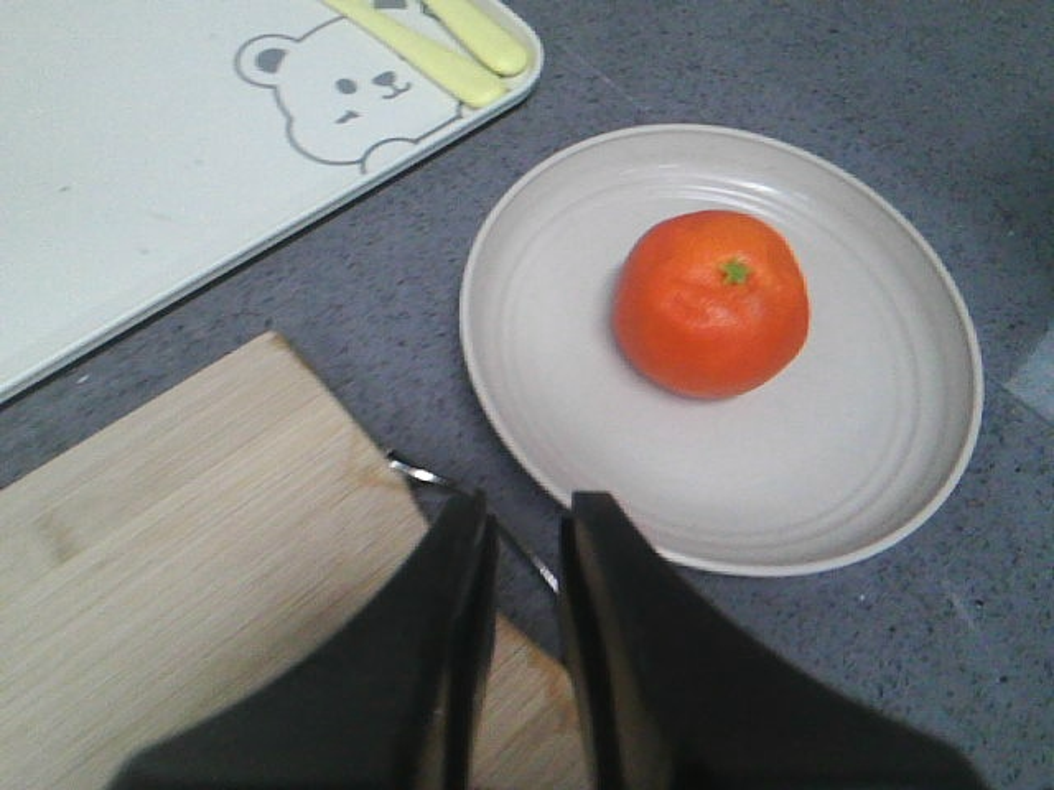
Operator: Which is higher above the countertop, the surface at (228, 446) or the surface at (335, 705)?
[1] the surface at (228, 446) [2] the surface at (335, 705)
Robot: 2
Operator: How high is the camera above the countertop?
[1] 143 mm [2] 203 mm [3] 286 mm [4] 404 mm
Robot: 3
